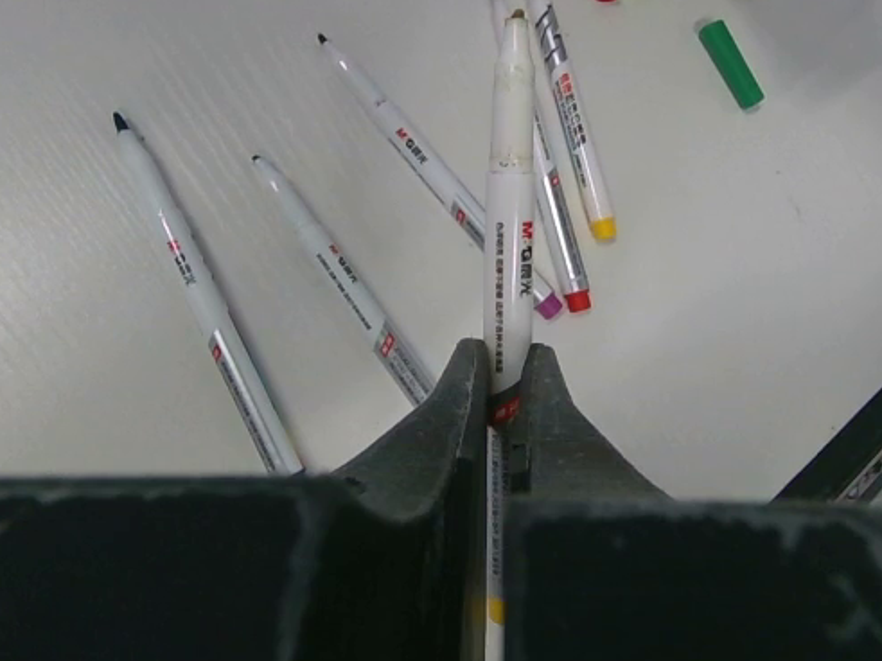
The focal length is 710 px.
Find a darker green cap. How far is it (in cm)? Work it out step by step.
Pixel: (728, 63)
Opposite edges: (706, 21), (754, 107)
Span in the image = sqrt((754 - 706)^2 + (107 - 21)^2) = 98 px
Physical span ≈ 4.4 cm
Depth = focal length * physical span / span in the image = 710 * 4.4 / 98 = 31.9 cm
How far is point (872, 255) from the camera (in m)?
0.346
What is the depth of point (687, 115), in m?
0.312
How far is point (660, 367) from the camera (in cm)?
29.0
